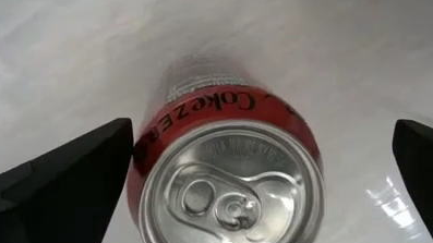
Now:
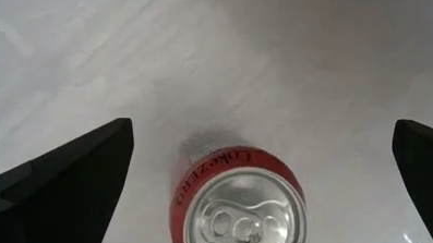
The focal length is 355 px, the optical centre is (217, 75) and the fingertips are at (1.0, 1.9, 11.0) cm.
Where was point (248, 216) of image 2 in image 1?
[238, 190]
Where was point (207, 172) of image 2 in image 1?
[187, 119]
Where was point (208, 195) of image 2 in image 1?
[184, 154]
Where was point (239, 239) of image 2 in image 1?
[222, 219]
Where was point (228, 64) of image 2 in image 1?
out of view
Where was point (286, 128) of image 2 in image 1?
[294, 63]
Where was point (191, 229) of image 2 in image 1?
[152, 200]
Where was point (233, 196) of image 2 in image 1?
[221, 160]
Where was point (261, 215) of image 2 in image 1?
[258, 191]
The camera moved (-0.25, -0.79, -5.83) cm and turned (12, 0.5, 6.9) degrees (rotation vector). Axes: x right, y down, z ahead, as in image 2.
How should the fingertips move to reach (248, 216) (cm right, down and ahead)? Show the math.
In image 1: (238, 190)
Lens distortion: small
Without the rotation = (238, 190) rotated by (-12, -0.5, -6.9) degrees = (257, 276)
Parallax in y = 276 - 216 = 60 px
Pixels from centre = 276 - 75 = 201 px
Depth = (focal length * move down - pixels from centre * move ahead) / parallax = (355 * (-0.79) - 201 * (-5.83)) / 60 = (-280.45 - (-1171.83)) / 60 = 891.38 / 60 = 14.9 cm
Right of the camera = (x - centre x) * depth / focal length = (248 - 217) * 14.9 / 355 = 1.3 cm
Down from the camera = (y - centre y) * depth / focal length = (216 - 75) * 14.9 / 355 = 5.9 cm
From the fingertips = (right, down, depth) - fingertips = (1.3, 5.9, 14.9) - (1.0, 1.9, 11.0) = (0.3, 4.0, 3.9) cm
Would the fingertips close on that exact spot? no
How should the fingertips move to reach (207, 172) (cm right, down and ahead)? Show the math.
In image 1: (187, 119)
Lens distortion: small
Without the rotation = (187, 119) rotated by (-12, -0.5, -6.9) degrees = (193, 201)
Parallax in y = 201 - 172 = 29 px
Pixels from centre = 201 - 75 = 126 px
Depth = (focal length * move down - pixels from centre * move ahead) / parallax = (355 * (-0.79) - 126 * (-5.83)) / 29 = (-280.45 - (-734.58)) / 29 = 454.13 / 29 = 15.7 cm
Right of the camera = (x - centre x) * depth / focal length = (207 - 217) * 15.7 / 355 = -0.4 cm
Down from the camera = (y - centre y) * depth / focal length = (172 - 75) * 15.7 / 355 = 4.3 cm
From the fingertips = (right, down, depth) - fingertips = (-0.4, 4.3, 15.7) - (1.0, 1.9, 11.0) = (-1.4, 2.4, 4.7) cm
Would the fingertips close on that exact spot? no
